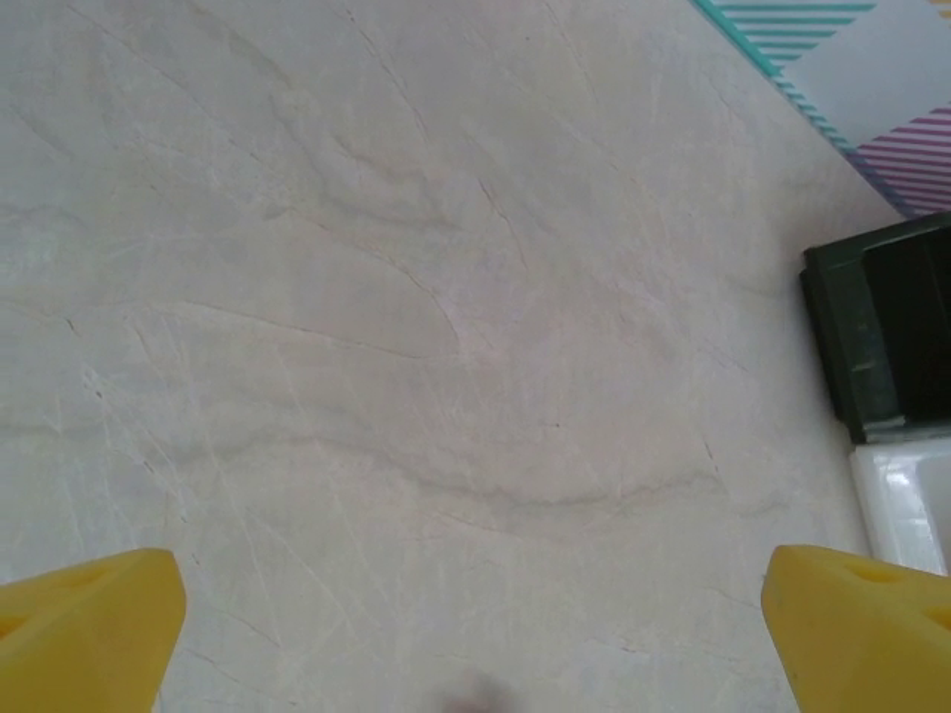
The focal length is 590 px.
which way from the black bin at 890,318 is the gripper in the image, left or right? left
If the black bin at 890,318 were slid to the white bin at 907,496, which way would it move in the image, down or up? down
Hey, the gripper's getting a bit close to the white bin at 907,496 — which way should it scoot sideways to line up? right
